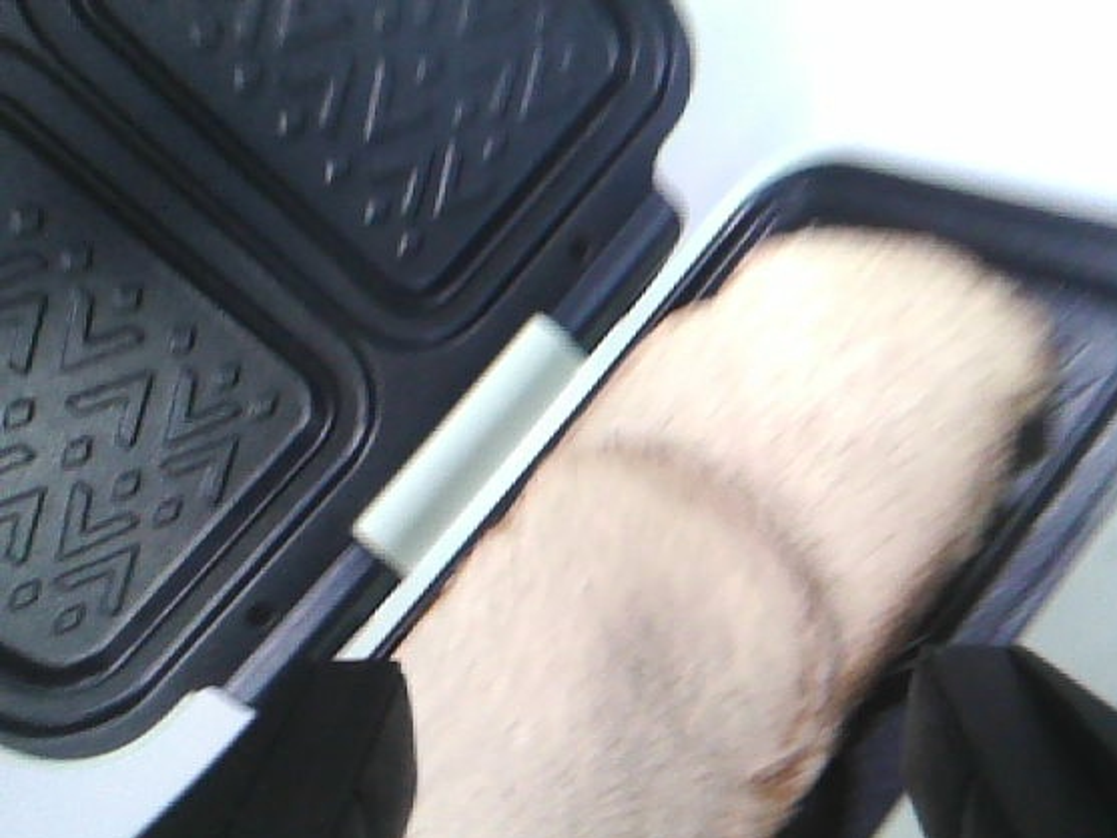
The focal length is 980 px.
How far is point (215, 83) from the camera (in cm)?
21.9
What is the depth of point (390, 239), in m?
0.255
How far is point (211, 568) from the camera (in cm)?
25.1
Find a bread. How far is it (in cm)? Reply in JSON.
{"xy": [742, 582], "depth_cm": 19.1}
